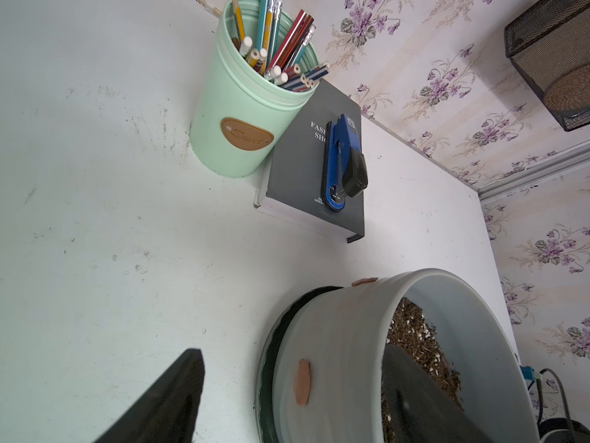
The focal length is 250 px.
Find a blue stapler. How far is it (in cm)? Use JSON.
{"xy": [344, 177], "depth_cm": 33.9}
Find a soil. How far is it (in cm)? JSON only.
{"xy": [411, 333], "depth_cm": 27.6}
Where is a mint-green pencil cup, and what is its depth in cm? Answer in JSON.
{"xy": [246, 109], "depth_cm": 23.8}
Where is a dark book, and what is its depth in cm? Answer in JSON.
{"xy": [288, 196], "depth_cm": 33.0}
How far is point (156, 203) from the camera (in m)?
0.281
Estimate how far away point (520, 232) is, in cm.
73.4
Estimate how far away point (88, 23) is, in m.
0.307
